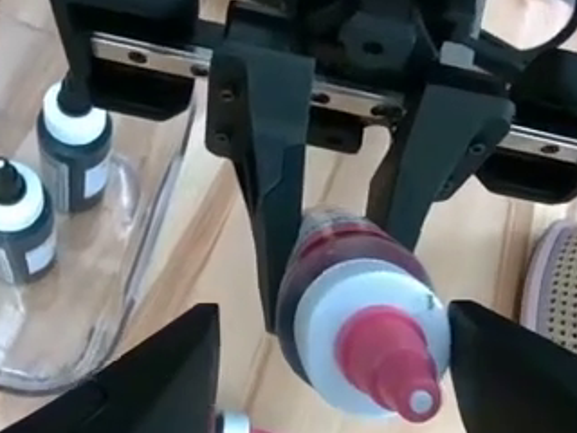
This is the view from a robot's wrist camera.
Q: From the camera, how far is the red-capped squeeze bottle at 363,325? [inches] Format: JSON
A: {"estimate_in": 3.9}
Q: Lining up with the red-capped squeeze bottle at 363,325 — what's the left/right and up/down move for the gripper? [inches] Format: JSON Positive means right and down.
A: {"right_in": 0.1, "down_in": -0.2}
